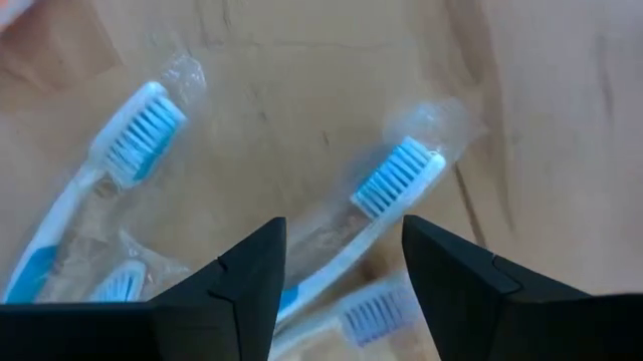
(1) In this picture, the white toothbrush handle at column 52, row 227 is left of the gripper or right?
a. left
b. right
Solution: a
